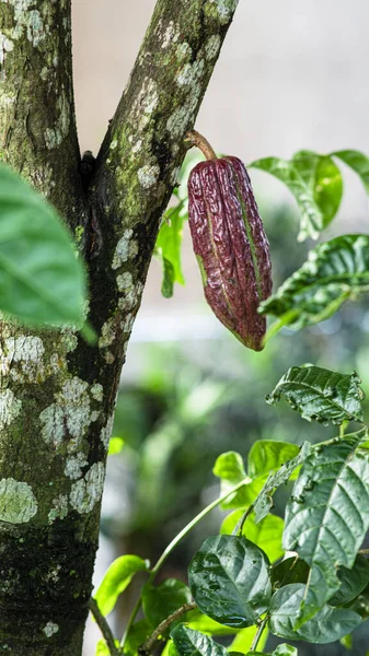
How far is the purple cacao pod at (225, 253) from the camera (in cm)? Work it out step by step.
Edge pixels: (209, 159), (256, 350)
Actual size: about 17.3 cm
Size in pixels = sqrt((256 - 209)^2 + (350 - 159)^2) = 197 px
Focal length: about 1870 px
Distance = focal length * actual size / size in pixels = 1870 * 17.3 / 197 = 164.2 cm
